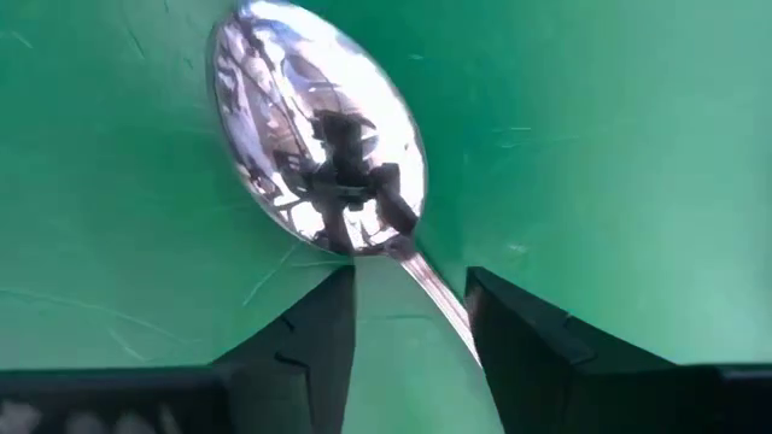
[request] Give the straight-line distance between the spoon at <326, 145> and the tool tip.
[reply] Roughly 0.046 m.
